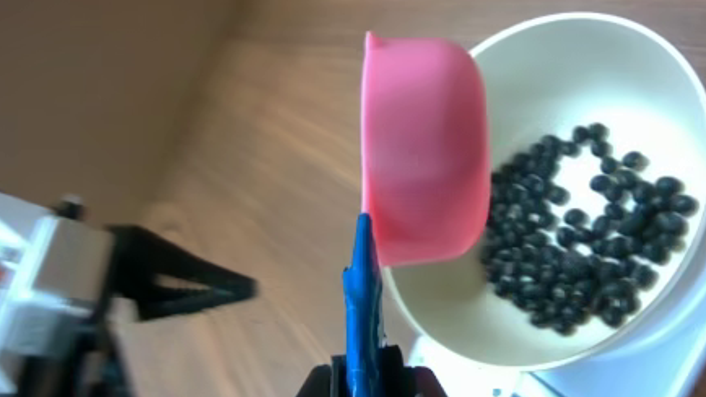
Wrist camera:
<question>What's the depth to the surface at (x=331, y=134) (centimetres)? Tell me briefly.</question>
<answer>Roughly 55.2 cm.</answer>
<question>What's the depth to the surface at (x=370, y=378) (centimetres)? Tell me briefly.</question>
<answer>Roughly 7.9 cm.</answer>
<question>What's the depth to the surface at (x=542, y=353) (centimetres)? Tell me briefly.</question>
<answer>Roughly 23.6 cm.</answer>
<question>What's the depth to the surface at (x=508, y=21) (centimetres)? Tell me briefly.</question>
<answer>Roughly 40.6 cm.</answer>
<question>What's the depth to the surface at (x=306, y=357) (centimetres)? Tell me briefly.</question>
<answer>Roughly 47.9 cm.</answer>
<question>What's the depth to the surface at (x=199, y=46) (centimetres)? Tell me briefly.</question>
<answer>Roughly 88.8 cm.</answer>
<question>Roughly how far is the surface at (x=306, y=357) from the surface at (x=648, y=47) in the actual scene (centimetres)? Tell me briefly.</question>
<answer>Looks like 37.5 cm.</answer>
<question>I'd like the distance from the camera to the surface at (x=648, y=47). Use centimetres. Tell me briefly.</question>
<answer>21.0 cm, roughly.</answer>
